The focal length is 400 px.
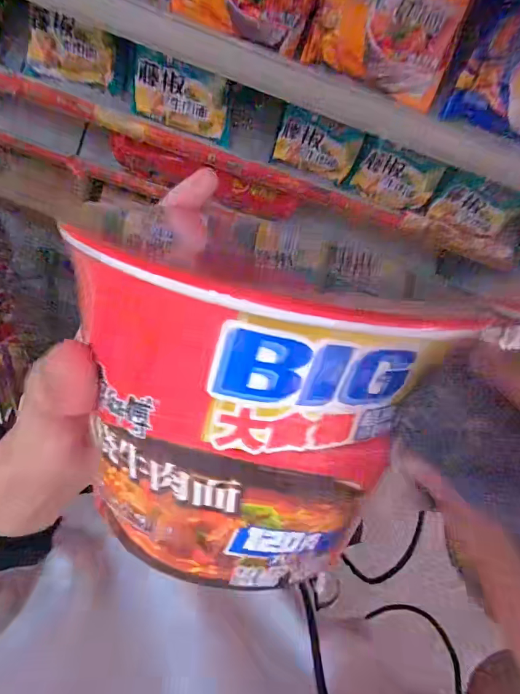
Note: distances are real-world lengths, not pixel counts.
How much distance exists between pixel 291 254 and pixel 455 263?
30.3cm

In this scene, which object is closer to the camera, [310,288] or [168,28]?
[168,28]

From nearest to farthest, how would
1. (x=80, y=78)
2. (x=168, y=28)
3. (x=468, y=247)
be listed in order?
(x=168, y=28)
(x=80, y=78)
(x=468, y=247)

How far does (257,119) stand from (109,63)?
239 mm

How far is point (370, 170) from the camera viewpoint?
663 millimetres

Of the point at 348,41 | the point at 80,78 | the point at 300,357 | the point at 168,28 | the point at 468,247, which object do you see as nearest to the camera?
the point at 300,357

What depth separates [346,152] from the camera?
0.640 metres

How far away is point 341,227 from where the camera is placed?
29.38 inches

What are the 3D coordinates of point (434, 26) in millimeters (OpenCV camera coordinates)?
(177, -324, 411)

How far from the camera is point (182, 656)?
0.212 meters

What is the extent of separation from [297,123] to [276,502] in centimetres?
63.5

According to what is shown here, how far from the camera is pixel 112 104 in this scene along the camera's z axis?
2.138 ft

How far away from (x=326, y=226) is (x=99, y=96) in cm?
42.8

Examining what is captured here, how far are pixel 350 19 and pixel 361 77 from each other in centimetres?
5.5

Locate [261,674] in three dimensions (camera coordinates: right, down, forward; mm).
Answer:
(1, 178, 220)

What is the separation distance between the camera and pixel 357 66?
44.4cm

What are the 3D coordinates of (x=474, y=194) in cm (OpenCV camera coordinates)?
(34.8, -24.7, 65.7)

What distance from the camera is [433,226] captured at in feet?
2.358

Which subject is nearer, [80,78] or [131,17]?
[131,17]

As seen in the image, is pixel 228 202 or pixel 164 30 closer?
pixel 164 30

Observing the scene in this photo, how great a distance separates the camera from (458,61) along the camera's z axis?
438 mm

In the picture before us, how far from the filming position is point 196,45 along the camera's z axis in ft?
1.859
